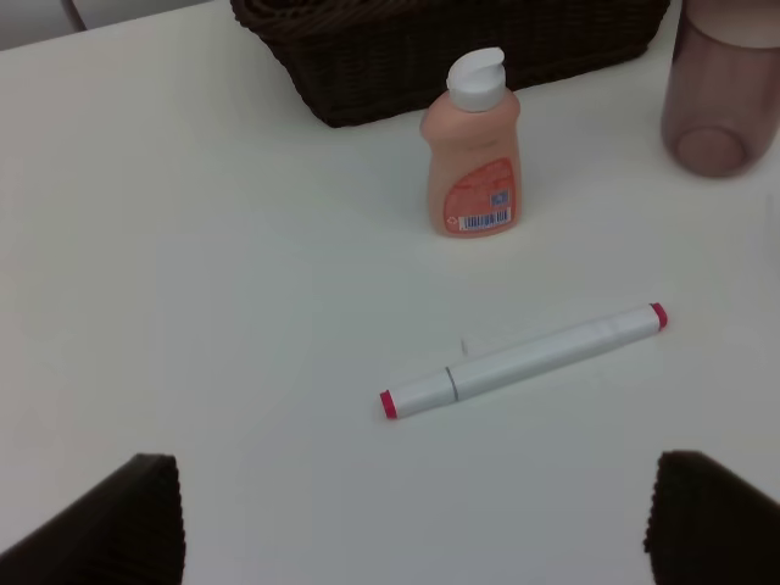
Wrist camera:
Looking at the peach bottle, how wide is it? A rough figure will do.

2in

real length of the white marker? A rough figure will do.

6in

Depth estimate for the peach bottle, please. A rough figure will do.

16in

